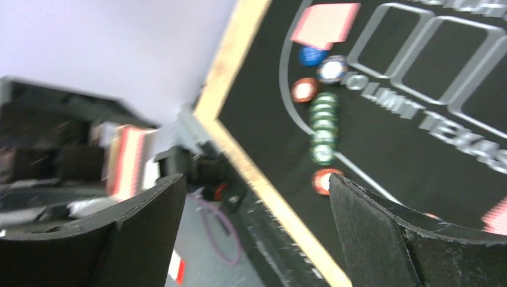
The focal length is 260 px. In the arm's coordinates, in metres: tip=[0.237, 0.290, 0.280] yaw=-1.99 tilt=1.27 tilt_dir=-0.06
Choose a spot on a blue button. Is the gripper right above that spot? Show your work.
Blue button: pixel (312, 56)
Going straight down, the gripper lands at: (414, 208)
Offset right in the image ≈ -0.111 m
Offset up in the image ≈ 0.261 m
Image right, in the arm's axes = (cos(yaw), sin(yaw)) = (cos(-1.99), sin(-1.99)) = (-0.407, -0.913)
Image up, in the arm's axes = (-sin(yaw), cos(yaw)) = (0.913, -0.407)
Move = offset right · image right + offset up · image up = -0.111 · (-0.407, -0.913) + 0.261 · (0.913, -0.407) = (0.283, -0.005) m
Goal = tip + move = (0.237, 0.290) + (0.283, -0.005) = (0.520, 0.285) m
Length of the move = √(0.283² + (-0.005)²) = 0.283 m
Lined up (within 0.02 m)? 0.283 ≥ 0.02, so no
